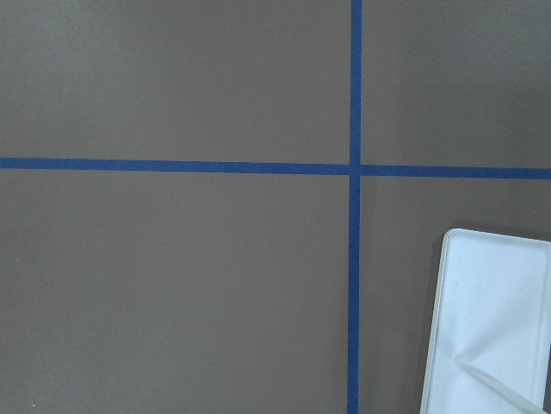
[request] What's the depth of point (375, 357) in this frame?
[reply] I'd say 36.3 centimetres.
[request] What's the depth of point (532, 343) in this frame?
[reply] I'd say 35.8 centimetres.
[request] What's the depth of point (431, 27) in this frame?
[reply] I'd say 37.6 centimetres.
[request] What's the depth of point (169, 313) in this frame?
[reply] I'd say 36.3 centimetres.
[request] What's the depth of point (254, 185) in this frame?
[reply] I'd say 36.8 centimetres.
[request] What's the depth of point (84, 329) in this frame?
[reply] I'd say 36.1 centimetres.
